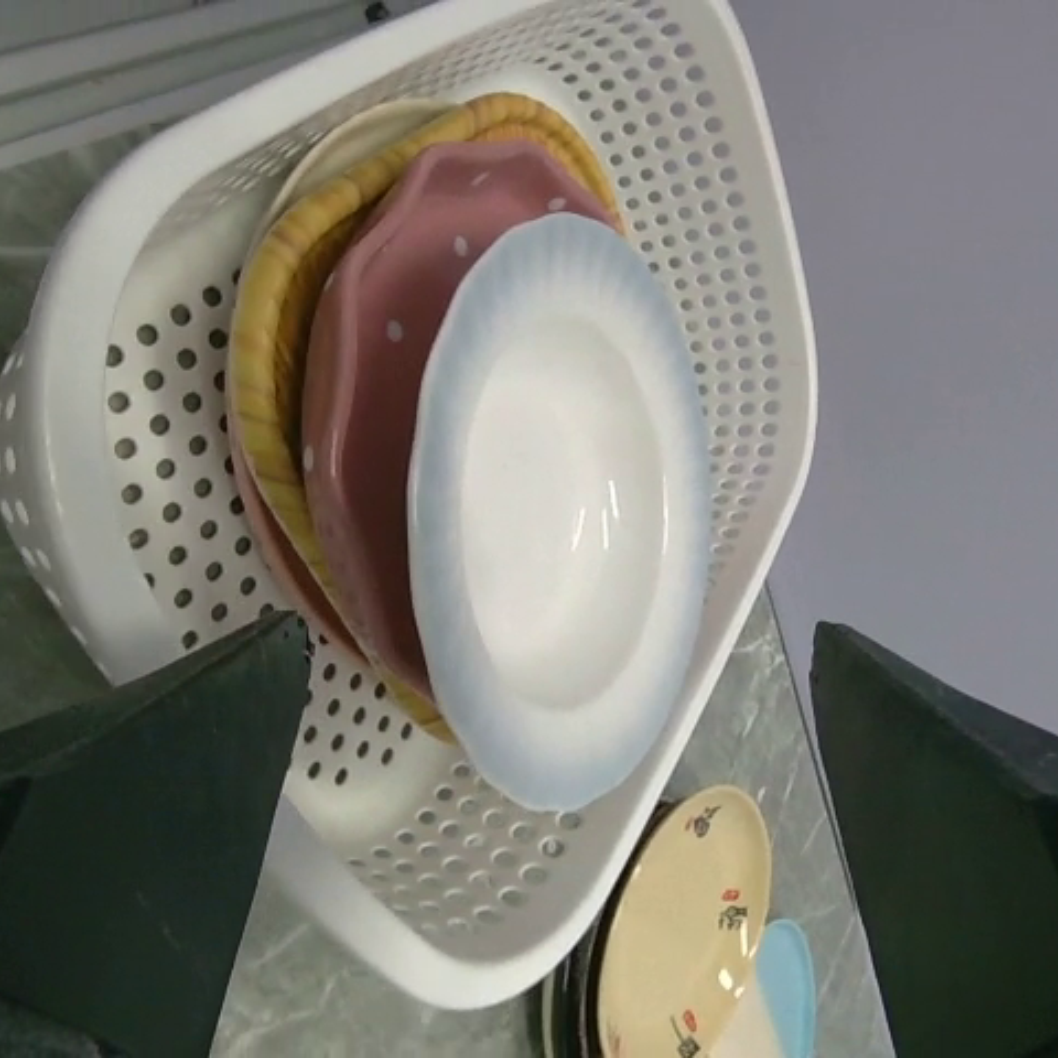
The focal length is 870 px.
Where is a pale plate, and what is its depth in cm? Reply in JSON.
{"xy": [560, 479], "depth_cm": 30.4}
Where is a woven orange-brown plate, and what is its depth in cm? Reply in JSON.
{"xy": [292, 265], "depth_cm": 22.1}
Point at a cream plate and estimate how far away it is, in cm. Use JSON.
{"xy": [693, 904], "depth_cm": 46.1}
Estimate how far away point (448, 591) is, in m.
0.211
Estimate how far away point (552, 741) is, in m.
0.260
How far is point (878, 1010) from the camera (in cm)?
88.2
